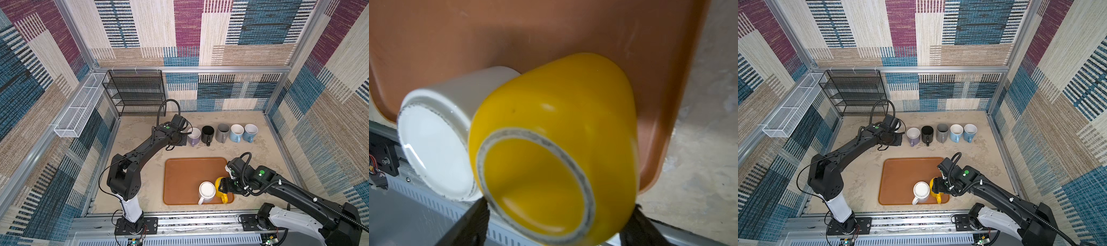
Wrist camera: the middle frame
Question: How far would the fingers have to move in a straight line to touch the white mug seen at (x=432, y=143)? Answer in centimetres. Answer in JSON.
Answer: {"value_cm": 8}

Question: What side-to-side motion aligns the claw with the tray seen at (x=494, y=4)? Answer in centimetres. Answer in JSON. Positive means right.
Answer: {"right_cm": -5}

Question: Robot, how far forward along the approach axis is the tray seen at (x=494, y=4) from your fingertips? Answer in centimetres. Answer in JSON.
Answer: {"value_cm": 12}

